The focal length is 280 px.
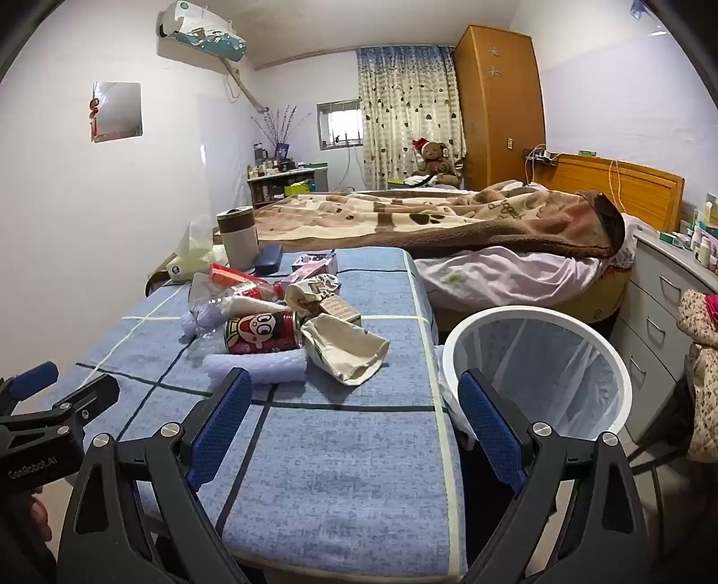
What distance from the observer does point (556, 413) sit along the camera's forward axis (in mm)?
296

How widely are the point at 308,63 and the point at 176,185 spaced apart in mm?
1974

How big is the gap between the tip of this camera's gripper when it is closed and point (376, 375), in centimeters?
15.1

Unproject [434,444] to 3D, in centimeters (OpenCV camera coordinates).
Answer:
(6.5, 11.6, 19.1)

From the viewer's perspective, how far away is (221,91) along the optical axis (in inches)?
67.57

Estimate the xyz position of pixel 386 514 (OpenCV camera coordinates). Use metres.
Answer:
(0.023, 0.145, 0.142)

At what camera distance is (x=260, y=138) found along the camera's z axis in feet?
8.187

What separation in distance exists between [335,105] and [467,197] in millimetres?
2050

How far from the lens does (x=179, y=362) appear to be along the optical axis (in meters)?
0.304

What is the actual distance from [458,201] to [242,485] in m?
1.275

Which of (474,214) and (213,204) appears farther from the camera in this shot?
(213,204)

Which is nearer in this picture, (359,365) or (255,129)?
(359,365)

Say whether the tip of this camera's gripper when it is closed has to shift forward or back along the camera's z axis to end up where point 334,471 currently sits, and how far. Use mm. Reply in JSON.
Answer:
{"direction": "forward", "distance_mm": 49}

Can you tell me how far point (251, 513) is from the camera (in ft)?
0.466

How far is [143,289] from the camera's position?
1293mm

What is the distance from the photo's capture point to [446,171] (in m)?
2.311

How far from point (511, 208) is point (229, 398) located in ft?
3.776

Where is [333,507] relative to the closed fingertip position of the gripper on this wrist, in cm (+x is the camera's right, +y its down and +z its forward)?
(-1.4, 10.8, 2.0)

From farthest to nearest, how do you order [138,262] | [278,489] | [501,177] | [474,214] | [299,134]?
[299,134], [501,177], [138,262], [474,214], [278,489]

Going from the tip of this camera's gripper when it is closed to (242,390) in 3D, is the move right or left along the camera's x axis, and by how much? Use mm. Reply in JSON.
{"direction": "left", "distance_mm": 41}

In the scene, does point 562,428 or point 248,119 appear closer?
point 562,428

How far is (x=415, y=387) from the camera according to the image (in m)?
0.250

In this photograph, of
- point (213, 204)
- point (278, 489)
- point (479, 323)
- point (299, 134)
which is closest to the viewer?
point (278, 489)

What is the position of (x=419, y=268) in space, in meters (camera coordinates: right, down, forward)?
(0.167, -0.073, 0.672)

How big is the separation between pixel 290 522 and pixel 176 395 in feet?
0.649

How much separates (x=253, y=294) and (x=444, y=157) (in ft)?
8.541

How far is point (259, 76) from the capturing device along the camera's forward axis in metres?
2.197
